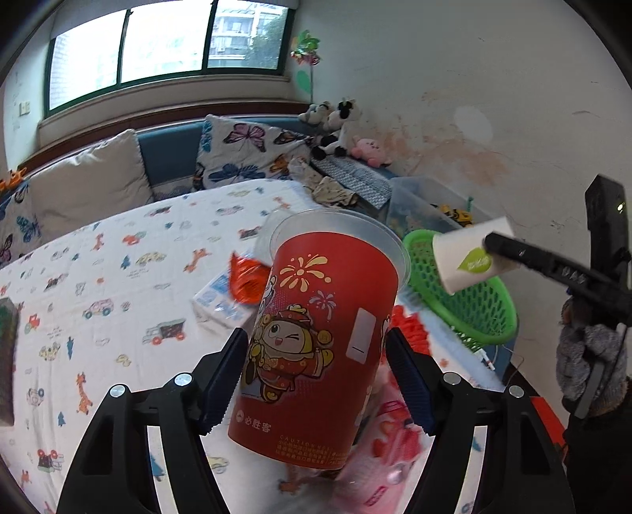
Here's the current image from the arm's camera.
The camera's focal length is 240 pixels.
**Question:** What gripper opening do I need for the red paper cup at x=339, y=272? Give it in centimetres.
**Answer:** About 5.9cm.

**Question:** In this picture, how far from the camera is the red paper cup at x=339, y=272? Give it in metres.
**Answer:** About 0.106m.

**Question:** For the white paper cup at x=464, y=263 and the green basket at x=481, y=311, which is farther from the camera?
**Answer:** The green basket.

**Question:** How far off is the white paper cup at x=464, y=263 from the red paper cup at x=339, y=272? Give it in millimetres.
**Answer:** About 159mm.

